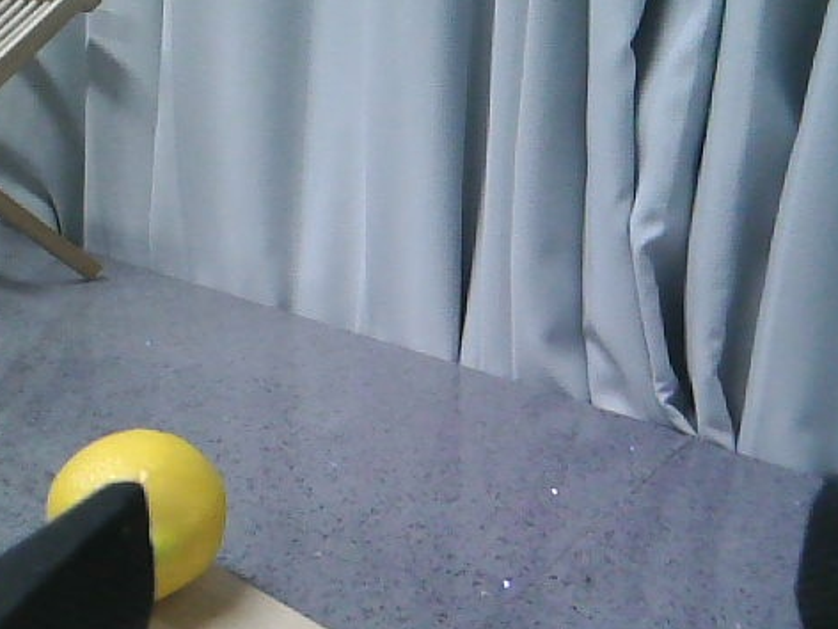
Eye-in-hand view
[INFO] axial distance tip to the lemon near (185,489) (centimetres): 18
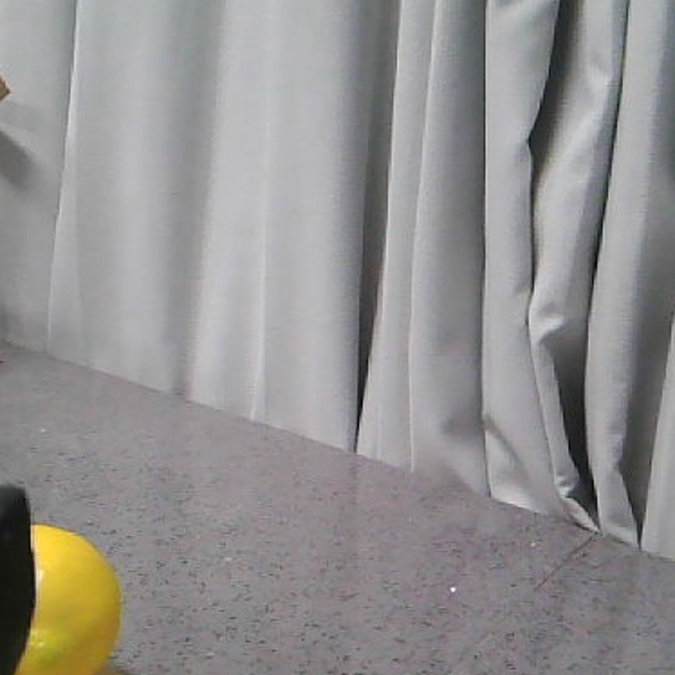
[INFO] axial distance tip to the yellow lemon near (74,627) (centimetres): 16
